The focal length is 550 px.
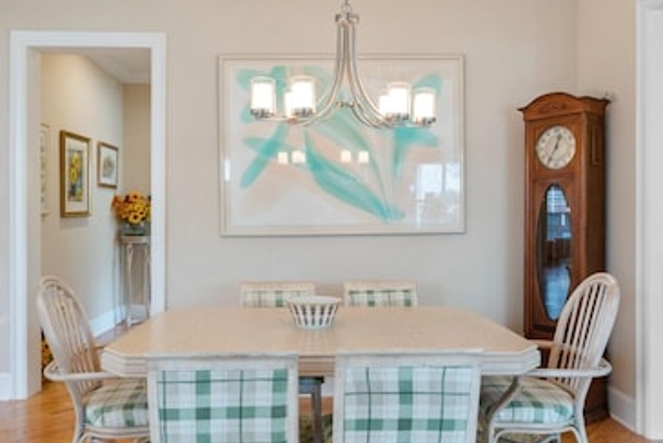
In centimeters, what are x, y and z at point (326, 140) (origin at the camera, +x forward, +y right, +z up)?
(356, -4, 53)

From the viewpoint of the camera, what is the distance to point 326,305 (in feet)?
7.40

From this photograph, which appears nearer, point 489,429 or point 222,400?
point 222,400

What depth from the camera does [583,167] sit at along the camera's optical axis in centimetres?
317

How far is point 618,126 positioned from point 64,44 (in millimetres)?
3441

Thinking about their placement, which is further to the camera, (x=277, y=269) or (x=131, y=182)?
(x=131, y=182)

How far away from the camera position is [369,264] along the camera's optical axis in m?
3.64

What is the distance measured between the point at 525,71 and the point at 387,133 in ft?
3.37

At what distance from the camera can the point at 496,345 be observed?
1980mm

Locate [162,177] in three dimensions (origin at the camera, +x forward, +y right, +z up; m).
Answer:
(3.51, -1.09, 0.29)

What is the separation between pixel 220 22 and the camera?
140 inches

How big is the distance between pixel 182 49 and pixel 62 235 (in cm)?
223

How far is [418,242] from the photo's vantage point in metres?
3.65

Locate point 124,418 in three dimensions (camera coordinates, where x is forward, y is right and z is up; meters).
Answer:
(2.10, -0.80, -0.76)

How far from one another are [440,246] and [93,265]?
3602mm

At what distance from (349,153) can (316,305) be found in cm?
156

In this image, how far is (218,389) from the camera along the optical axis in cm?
159

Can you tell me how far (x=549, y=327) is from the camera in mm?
3296

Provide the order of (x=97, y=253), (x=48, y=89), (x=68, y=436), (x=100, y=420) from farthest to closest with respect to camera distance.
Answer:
(x=97, y=253) > (x=48, y=89) > (x=68, y=436) > (x=100, y=420)

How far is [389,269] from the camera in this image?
3651mm

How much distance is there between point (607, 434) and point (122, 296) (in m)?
4.98

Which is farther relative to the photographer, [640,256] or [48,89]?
[48,89]

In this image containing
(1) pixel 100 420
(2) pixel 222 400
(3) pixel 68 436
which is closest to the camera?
(2) pixel 222 400
